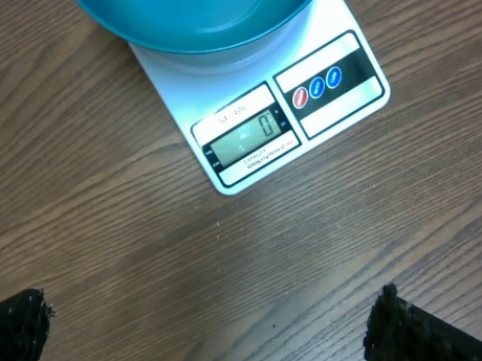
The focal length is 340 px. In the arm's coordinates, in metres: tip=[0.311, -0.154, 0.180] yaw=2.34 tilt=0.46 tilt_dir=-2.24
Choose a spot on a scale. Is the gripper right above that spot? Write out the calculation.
Scale: at (265, 97)
Spot straight below the gripper: (227, 230)
Offset right in the image ≈ 0.028 m
Offset up in the image ≈ 0.102 m
Image right, in the arm's axes = (cos(yaw), sin(yaw)) = (cos(2.34), sin(2.34)) = (-0.696, 0.718)
Image up, in the arm's axes = (-sin(yaw), cos(yaw)) = (-0.718, -0.696)
Move = offset right × image right + offset up × image up = 0.028 × (-0.696, 0.718) + 0.102 × (-0.718, -0.696) = (-0.093, -0.051) m
Target = tip + move = (0.311, -0.154) + (-0.093, -0.051) = (0.218, -0.205) m
Distance to move = √((-0.093)² + (-0.051)²) = 0.106 m
Lined up (within 0.02 m)? 0.106 ≥ 0.02, so no
